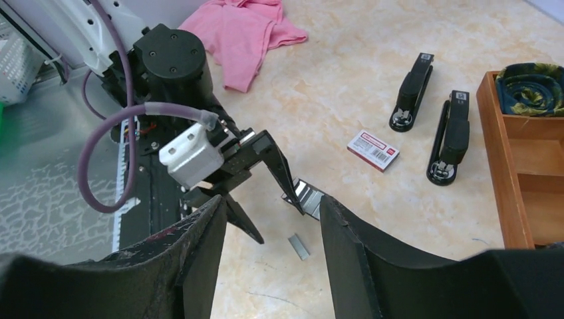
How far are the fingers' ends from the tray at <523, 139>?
16.7 in.

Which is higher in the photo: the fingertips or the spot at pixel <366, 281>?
The fingertips.

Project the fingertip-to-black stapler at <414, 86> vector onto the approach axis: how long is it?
10.6 in.

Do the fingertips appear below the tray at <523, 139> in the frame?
Yes.

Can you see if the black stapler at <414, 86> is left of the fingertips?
No.

